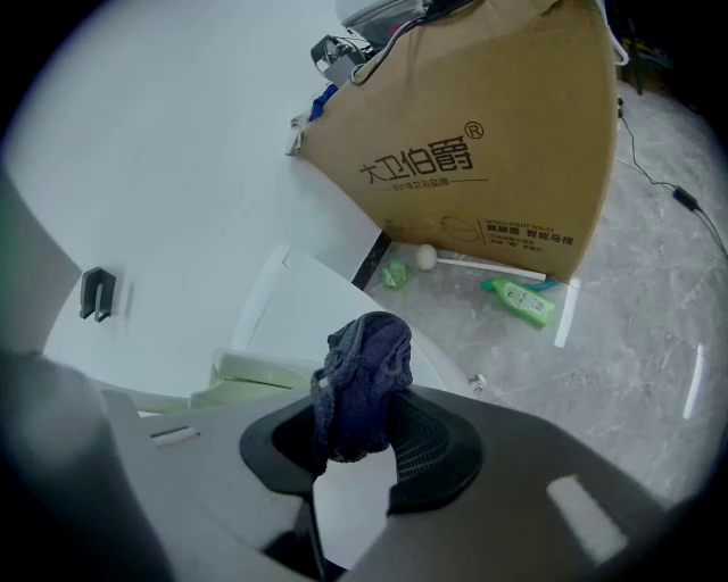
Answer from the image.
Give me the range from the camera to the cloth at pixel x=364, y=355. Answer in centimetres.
9.2

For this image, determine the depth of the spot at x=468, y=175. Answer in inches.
11.2

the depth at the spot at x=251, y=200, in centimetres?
48.6

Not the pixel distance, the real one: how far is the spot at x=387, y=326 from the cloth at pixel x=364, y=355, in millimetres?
21

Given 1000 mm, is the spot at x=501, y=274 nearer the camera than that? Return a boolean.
true

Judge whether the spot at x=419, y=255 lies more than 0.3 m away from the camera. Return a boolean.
true

